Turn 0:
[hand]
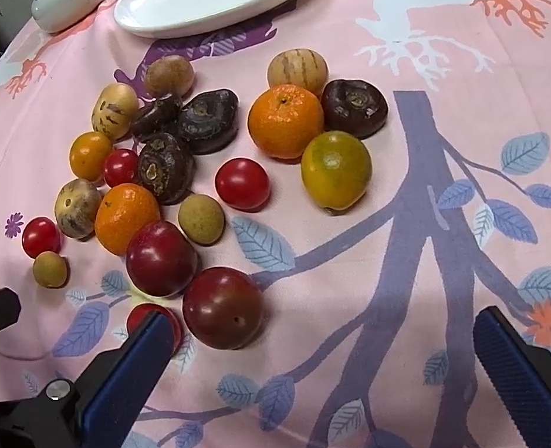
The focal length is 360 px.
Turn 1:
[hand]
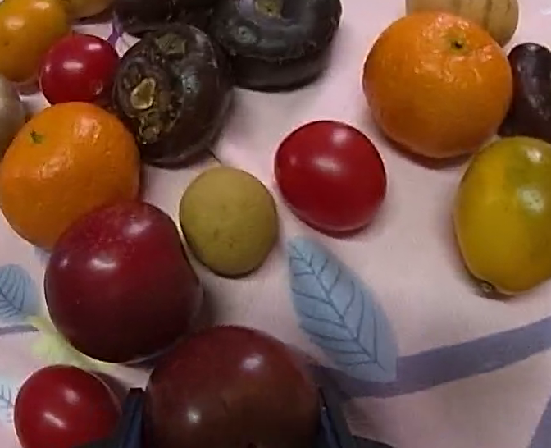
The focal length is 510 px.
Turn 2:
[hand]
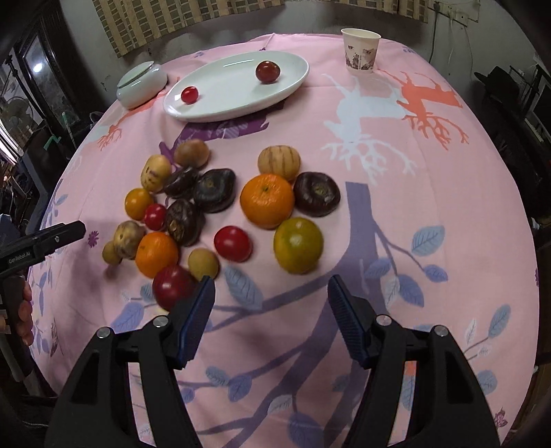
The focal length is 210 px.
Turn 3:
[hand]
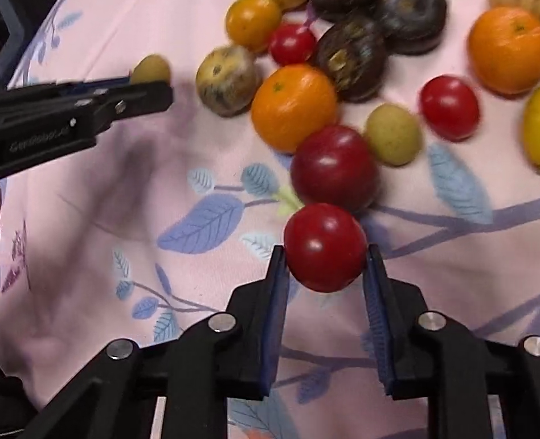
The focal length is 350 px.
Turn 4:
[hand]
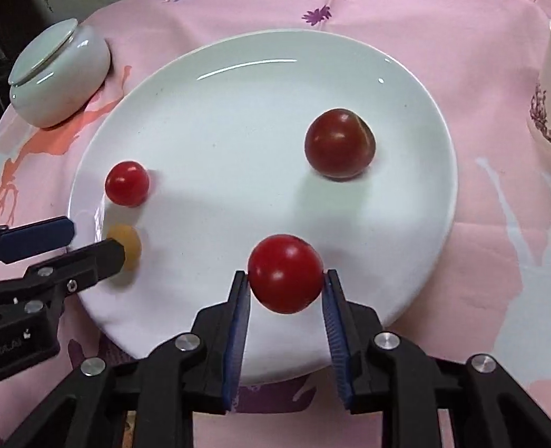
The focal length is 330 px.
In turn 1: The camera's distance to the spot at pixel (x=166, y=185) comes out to 0.16 m.
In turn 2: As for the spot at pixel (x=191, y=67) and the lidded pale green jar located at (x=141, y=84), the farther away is the spot at pixel (x=191, y=67).
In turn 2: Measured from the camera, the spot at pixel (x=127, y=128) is 0.33 m away.
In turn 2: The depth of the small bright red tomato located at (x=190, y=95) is 0.30 m.
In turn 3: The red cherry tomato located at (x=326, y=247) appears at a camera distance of 0.11 m.
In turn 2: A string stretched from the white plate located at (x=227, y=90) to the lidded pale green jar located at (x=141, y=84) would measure 0.24 m.
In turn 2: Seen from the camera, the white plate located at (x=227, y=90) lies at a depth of 0.31 m.
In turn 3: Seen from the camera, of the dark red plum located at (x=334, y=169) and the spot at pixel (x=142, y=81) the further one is the spot at pixel (x=142, y=81).
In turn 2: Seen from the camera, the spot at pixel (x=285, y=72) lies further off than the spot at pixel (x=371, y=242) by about 0.14 m.
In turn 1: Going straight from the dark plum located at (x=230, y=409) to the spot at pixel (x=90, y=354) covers 0.04 m.
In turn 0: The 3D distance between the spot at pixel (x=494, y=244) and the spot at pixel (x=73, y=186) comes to 0.28 m.
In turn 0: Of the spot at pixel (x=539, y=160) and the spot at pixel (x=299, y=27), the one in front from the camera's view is the spot at pixel (x=539, y=160).
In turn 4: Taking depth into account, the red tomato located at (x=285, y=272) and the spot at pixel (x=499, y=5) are 0.36 m apart.
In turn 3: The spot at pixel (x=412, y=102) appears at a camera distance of 0.16 m.
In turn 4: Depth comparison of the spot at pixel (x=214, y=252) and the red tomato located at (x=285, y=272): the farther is the spot at pixel (x=214, y=252).
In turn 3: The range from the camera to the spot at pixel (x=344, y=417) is 0.14 m.
